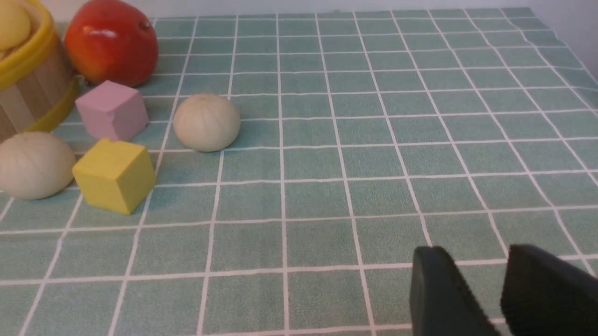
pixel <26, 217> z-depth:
29.4 cm
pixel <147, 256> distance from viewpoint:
27.1 cm
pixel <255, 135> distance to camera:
36.6 cm
